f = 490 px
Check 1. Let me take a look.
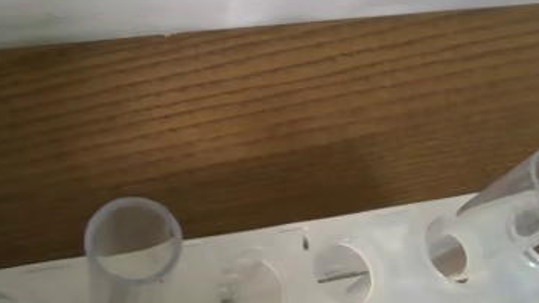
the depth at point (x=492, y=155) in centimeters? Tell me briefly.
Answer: Roughly 28.0 cm.
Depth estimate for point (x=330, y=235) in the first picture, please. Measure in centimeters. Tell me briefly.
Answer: Approximately 12.9 cm.
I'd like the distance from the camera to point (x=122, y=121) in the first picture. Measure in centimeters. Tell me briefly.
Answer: Somewhere near 23.6 cm.
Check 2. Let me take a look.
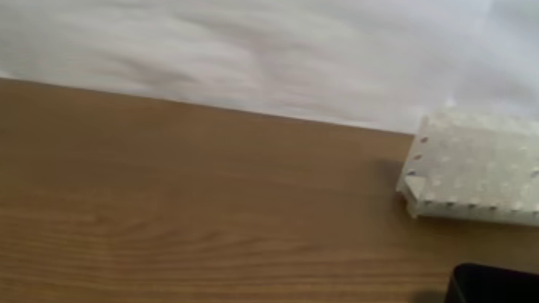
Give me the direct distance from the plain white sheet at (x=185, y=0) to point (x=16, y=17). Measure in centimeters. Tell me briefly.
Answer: They're about 20.6 cm apart.
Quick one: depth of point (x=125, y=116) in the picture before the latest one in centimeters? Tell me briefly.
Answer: The camera is 23.7 cm from point (x=125, y=116) in the picture before the latest one.
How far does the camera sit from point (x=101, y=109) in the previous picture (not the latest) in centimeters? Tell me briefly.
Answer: That's 23.6 cm.
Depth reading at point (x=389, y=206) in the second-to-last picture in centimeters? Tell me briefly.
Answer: Close to 25.0 cm.
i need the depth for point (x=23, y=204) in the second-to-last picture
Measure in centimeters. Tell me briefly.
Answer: 20.5 cm, roughly.
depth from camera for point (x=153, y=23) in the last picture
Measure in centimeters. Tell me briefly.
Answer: 58.0 cm.
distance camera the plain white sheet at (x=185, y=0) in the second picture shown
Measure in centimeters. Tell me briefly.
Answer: About 57.1 cm.
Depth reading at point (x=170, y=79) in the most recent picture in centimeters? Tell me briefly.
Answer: It's about 61.4 cm away.
